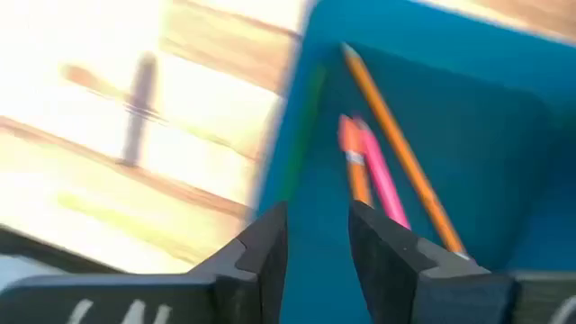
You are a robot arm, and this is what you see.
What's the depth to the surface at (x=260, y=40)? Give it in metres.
About 0.202 metres

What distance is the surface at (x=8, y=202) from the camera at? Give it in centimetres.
About 24.4 centimetres

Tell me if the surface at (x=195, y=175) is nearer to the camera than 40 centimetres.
Yes

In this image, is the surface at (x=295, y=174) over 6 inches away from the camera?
Yes

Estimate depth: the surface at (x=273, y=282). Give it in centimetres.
About 7.0 centimetres

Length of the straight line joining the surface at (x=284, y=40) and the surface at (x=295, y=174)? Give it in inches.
About 3.7 inches

